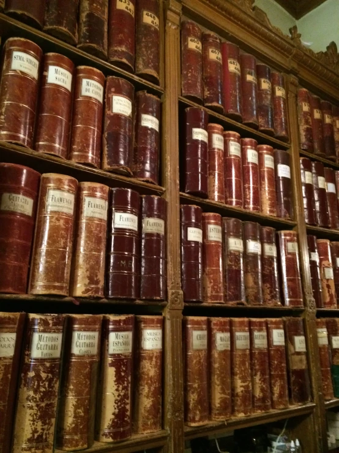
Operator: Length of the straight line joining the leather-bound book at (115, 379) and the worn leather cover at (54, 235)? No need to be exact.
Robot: roughly 0.4 m
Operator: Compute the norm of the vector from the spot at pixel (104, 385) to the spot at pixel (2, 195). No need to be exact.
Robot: roughly 0.6 m
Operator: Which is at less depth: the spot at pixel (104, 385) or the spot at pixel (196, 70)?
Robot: the spot at pixel (104, 385)
